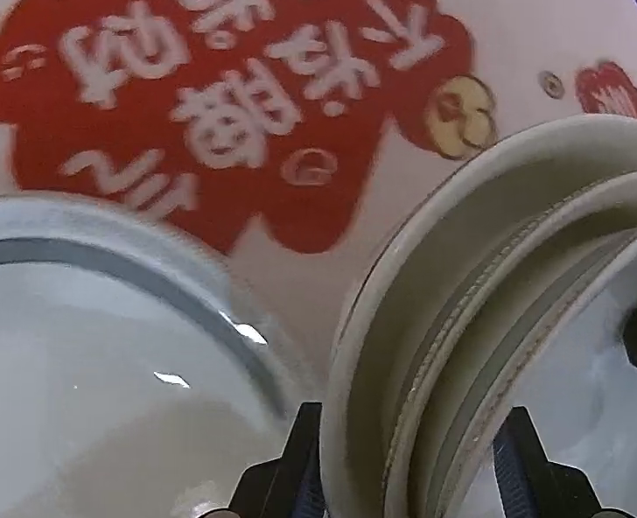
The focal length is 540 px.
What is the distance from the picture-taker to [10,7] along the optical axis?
0.234 metres

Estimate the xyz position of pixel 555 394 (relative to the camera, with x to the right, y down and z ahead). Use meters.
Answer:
(0.065, 0.038, 0.146)

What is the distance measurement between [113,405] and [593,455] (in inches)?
7.03

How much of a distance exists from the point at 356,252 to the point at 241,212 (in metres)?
0.056

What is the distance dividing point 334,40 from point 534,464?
254mm

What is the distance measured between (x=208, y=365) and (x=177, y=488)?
0.053 meters

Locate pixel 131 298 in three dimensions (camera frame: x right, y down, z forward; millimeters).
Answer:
(-72, 15, 210)

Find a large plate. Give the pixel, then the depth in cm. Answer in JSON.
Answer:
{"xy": [46, 372], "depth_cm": 20.8}

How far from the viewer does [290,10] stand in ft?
0.939

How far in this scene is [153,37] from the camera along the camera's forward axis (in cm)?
25.5

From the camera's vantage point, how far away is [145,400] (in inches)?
8.58

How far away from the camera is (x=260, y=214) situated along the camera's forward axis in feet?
0.839

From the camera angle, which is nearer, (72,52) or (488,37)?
(72,52)

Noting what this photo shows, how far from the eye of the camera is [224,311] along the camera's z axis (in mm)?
204

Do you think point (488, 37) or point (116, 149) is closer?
point (116, 149)

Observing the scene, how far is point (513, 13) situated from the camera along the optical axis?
1.127 ft

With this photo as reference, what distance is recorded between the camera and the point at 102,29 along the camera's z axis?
9.79 inches

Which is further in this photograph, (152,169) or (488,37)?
(488,37)
